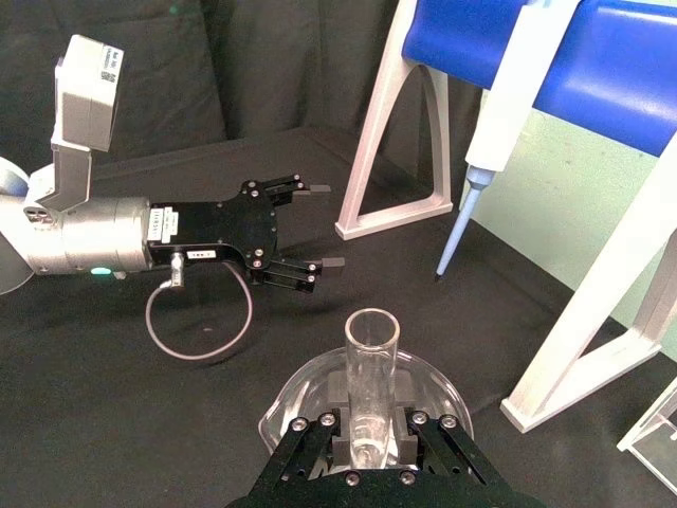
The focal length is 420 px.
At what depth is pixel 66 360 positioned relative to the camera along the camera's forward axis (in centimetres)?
36.0

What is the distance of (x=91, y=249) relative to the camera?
0.292 m

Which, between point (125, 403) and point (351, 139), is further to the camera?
point (351, 139)

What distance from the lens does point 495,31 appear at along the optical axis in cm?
31.1

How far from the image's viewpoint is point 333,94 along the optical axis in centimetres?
76.2

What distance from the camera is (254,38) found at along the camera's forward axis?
66.0 centimetres

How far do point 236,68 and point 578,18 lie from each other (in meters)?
0.549

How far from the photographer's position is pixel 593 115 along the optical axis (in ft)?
0.834

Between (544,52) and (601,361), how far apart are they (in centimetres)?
25.9

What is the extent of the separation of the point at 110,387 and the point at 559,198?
0.744 meters

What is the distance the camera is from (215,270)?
452 millimetres

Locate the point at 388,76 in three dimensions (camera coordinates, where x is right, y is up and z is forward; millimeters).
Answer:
(51, 176, 411)

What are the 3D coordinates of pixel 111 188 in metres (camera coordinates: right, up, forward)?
(-0.330, 0.096, 0.605)

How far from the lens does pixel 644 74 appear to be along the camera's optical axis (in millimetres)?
230

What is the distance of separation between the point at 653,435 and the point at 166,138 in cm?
71.2

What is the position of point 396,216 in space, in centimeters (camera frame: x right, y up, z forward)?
(7.5, 4.9, 53.5)

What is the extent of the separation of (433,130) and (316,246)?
19.4cm

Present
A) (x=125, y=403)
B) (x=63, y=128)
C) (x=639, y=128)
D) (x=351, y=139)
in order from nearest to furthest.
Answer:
(x=63, y=128) → (x=639, y=128) → (x=125, y=403) → (x=351, y=139)

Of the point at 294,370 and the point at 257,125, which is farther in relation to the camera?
the point at 257,125

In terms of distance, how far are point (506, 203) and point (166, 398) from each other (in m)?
0.753

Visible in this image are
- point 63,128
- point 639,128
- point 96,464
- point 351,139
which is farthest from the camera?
point 351,139

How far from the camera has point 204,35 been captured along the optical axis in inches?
24.14

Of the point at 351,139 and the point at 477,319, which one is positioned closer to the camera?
the point at 477,319
